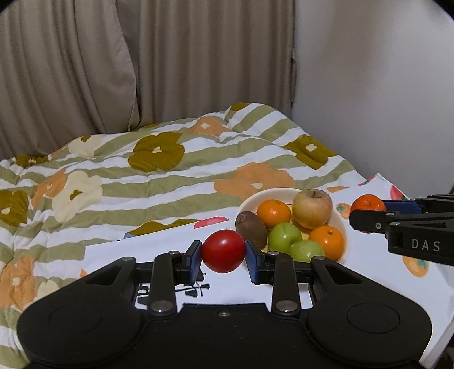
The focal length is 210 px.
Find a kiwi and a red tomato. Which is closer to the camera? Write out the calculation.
Kiwi: at (250, 228), depth ≈ 30.5 cm
Red tomato: at (223, 251), depth ≈ 13.7 cm
Compare the depths: 13.7 < 30.5
Answer: red tomato
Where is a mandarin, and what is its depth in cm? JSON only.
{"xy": [367, 203], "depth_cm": 16.3}
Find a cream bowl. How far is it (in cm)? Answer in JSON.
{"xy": [341, 224], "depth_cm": 33.1}
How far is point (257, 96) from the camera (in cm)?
134.6
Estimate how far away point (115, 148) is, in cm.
95.0
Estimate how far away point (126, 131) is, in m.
1.08
